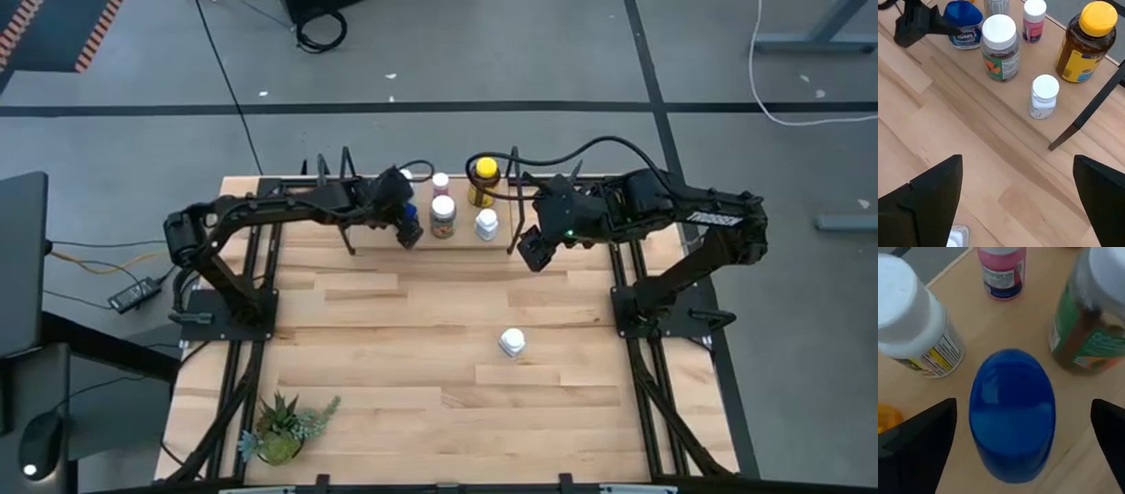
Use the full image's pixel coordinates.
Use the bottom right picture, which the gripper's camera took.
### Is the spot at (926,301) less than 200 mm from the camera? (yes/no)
Yes

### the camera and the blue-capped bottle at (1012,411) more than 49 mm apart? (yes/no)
Yes

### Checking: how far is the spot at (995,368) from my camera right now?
103 mm

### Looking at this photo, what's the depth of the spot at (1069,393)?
187 mm

